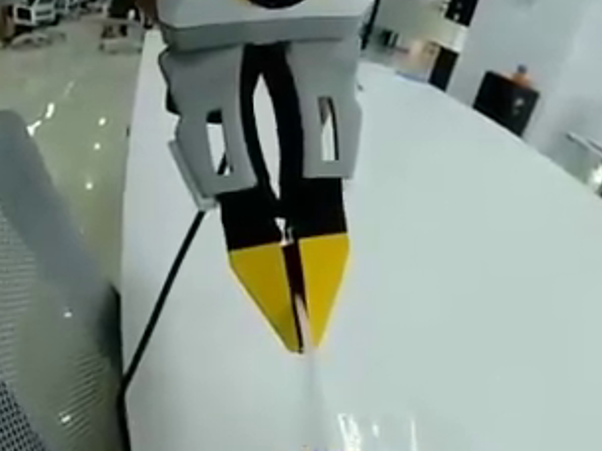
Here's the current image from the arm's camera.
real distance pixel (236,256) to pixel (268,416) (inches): 5
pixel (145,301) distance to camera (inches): 12
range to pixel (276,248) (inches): 7
